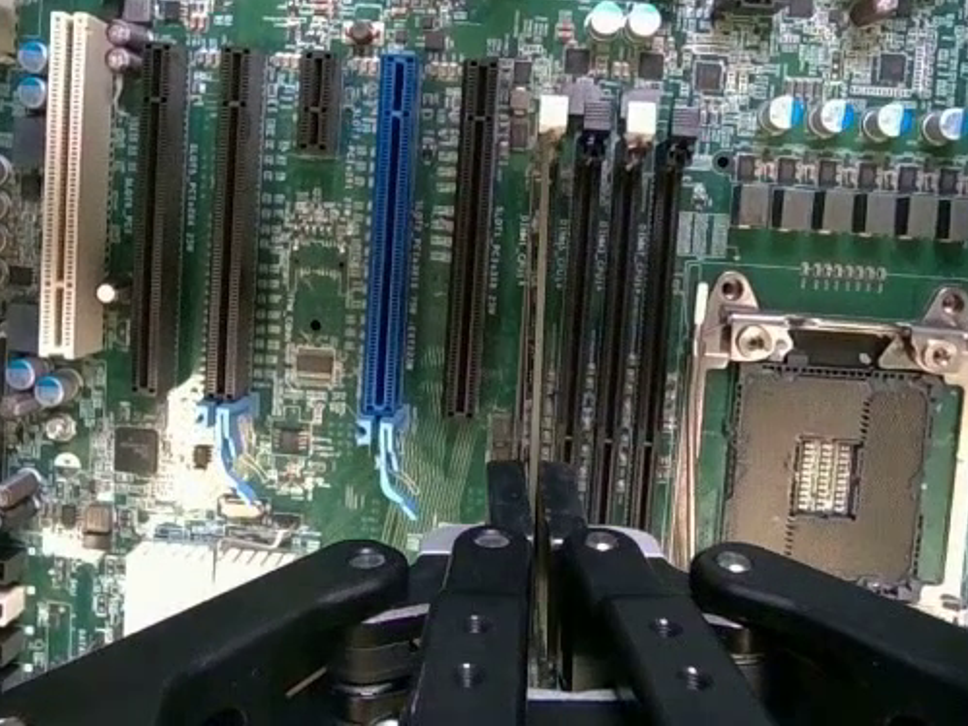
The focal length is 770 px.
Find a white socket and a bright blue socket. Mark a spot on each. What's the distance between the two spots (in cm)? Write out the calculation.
White socket: pixel (80, 183), depth ~ 18.5 cm
Bright blue socket: pixel (387, 241), depth ~ 18.9 cm
Gap across the image ~ 7.6 cm
Depth gap = 18.9 - 18.5 = 0.4 cm
Straight-line distance = sqrt(gap across the image**2 + depth gap**2) = sqrt(7.6**2 + 0.4**2) = 7.6 cm
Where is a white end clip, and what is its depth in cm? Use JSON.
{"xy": [551, 115], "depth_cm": 17.9}
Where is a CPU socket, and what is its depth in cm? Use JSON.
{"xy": [838, 435], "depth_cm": 19.5}
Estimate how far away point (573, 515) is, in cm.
12.9
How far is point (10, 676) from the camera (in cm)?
20.3
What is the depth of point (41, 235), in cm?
20.0
